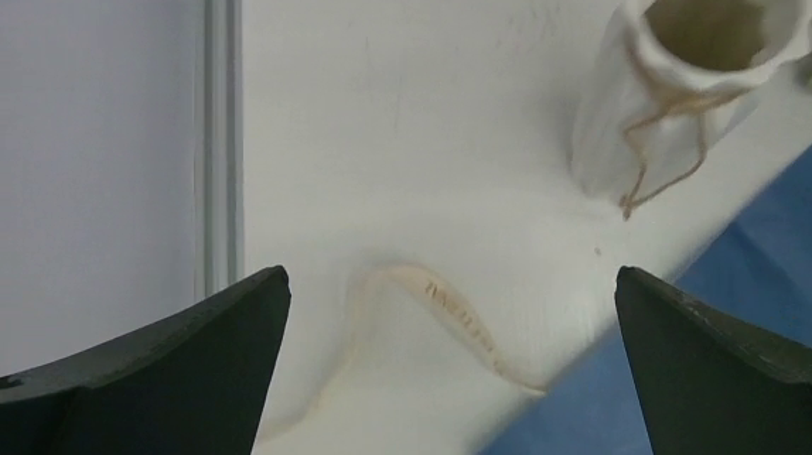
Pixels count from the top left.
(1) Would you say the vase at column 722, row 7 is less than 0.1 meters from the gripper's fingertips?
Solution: no
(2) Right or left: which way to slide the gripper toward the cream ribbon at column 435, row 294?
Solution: For the cream ribbon at column 435, row 294, it's left.
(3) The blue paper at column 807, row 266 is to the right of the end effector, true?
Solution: yes
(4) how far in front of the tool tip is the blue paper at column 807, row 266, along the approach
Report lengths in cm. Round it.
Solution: Looks like 15 centimeters.
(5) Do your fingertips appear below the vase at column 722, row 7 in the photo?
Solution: Yes.
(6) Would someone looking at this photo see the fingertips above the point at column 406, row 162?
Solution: No.
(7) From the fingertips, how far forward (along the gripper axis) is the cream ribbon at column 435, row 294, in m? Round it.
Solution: 0.15 meters ahead.
